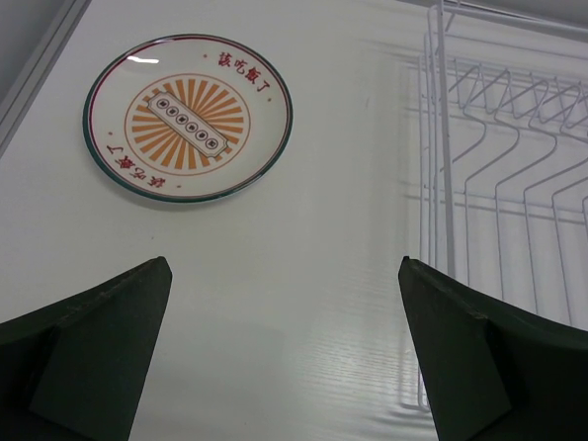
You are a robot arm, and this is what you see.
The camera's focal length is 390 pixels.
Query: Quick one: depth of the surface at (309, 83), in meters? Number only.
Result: 0.442
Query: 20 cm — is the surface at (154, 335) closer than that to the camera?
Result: Yes.
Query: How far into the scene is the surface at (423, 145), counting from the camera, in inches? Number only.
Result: 16.6
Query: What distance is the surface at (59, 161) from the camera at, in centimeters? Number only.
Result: 37.7
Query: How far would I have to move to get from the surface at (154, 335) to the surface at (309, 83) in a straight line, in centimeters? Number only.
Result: 37.0
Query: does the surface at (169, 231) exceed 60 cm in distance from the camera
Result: No.
